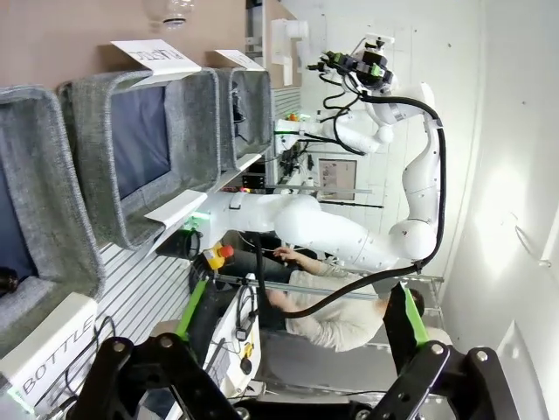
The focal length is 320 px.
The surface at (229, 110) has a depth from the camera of 61.0 centimeters.
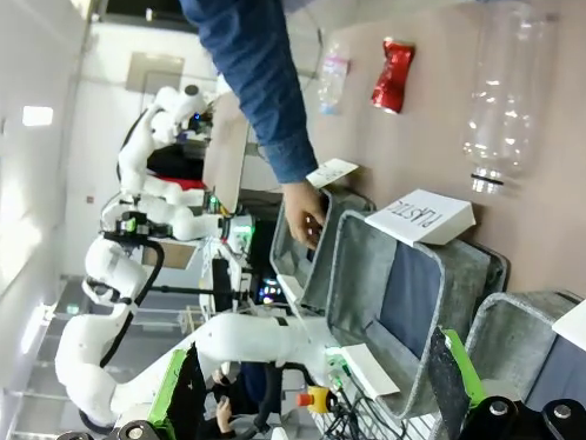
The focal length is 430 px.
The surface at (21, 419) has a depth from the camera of 302.1 centimeters.
